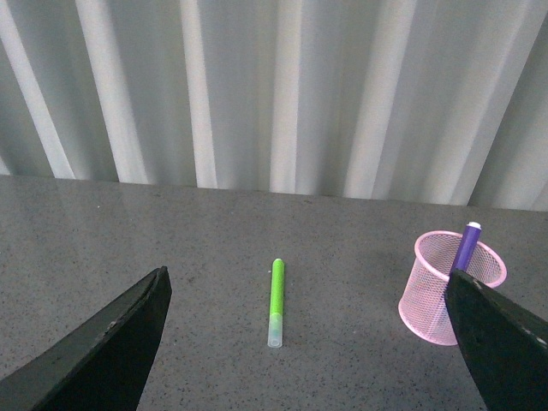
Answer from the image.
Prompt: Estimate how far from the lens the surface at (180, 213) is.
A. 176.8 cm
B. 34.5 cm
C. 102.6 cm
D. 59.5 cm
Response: D. 59.5 cm

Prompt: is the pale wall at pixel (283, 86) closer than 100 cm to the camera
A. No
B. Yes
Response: B. Yes

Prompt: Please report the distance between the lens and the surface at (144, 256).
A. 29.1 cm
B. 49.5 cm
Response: B. 49.5 cm

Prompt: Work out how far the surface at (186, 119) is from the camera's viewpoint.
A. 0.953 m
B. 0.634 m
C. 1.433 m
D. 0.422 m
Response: B. 0.634 m

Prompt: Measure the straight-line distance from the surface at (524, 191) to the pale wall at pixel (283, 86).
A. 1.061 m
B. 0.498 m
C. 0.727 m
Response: B. 0.498 m

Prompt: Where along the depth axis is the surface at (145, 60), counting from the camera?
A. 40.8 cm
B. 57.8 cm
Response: B. 57.8 cm

